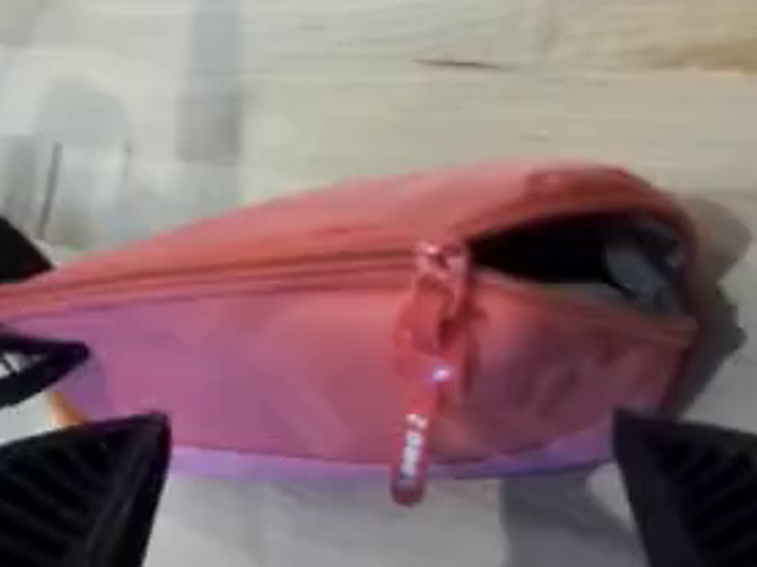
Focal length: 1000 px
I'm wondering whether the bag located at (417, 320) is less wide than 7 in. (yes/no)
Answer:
Yes.
